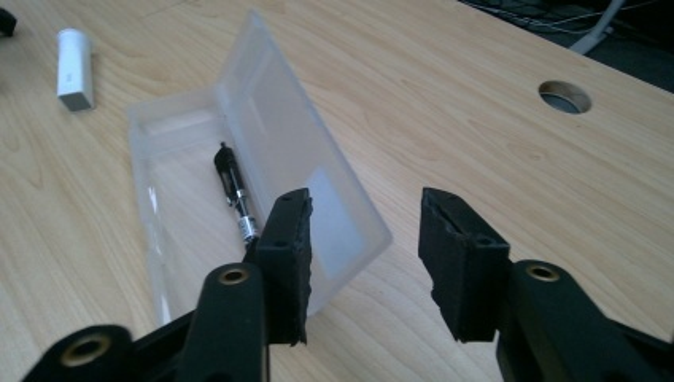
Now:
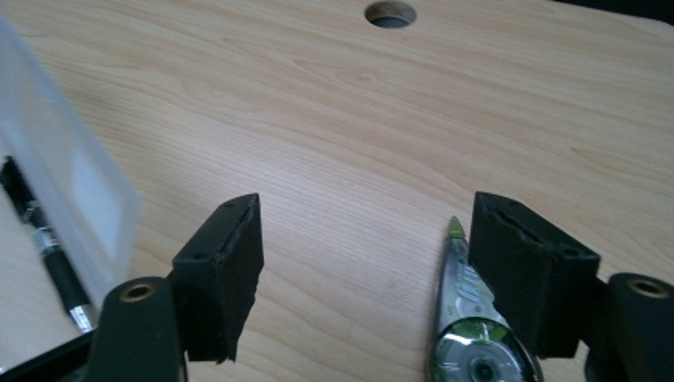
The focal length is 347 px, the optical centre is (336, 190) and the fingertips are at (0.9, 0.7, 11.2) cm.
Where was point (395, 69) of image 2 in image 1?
[565, 154]
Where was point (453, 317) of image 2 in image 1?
out of view
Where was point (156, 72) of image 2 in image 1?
[342, 97]
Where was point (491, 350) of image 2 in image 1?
out of view
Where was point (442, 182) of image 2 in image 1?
[607, 285]
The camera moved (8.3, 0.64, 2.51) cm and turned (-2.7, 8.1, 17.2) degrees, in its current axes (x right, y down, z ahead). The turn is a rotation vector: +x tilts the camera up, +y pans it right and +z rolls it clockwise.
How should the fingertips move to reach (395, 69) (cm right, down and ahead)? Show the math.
In image 1: (565, 154)
Lens distortion: small
With the camera's turn undone = (565, 154) rotated by (2.7, -8.1, -17.2) degrees = (481, 86)
Parallax in x = 481 - 395 = 86 px
Pixels from centre = 481 - 336 = 145 px
Depth = (focal length × move right - pixels from centre × move ahead) / parallax = (347 × 8.3 - 145 × 2.51) / 86 = (2880.1 - 363.95) / 86 = 2516.15 / 86 = 29.3 cm
Right of the camera = (x - centre x) × depth / focal length = (395 - 336) × 29.3 / 347 = 5.0 cm
Down from the camera = (y - centre y) × depth / focal length = (69 - 190) × 29.3 / 347 = -10.2 cm
From the fingertips = (right, down, depth) - fingertips = (5.0, -10.2, 29.3) - (0.9, 0.7, 11.2) = (4.1, -10.9, 18.1) cm
Is that point where the fingertips would close? no
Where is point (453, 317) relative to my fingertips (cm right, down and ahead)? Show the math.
In image 1: out of view, so can't triangulate
Depth ≈ 16.4 cm
Right of the camera = (x - centre x) × depth / focal length = (453 - 336) × 16.4 / 347 = 5.5 cm
Down from the camera = (y - centre y) × depth / focal length = (317 - 190) × 16.4 / 347 = 6.0 cm
From the fingertips = (right, down, depth) - fingertips = (5.5, 6.0, 16.4) - (0.9, 0.7, 11.2) = (4.6, 5.3, 5.2) cm
Is that point where the fingertips would close? no
